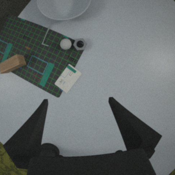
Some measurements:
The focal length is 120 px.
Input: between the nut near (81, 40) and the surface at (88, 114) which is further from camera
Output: The surface at (88, 114).
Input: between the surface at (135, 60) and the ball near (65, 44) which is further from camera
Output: The surface at (135, 60).
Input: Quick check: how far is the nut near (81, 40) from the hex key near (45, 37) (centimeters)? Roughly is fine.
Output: 13 centimeters.
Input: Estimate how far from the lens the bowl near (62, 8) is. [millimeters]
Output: 362 millimeters.
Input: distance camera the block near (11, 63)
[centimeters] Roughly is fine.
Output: 34 centimeters.
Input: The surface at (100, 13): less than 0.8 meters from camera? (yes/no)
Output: Yes.
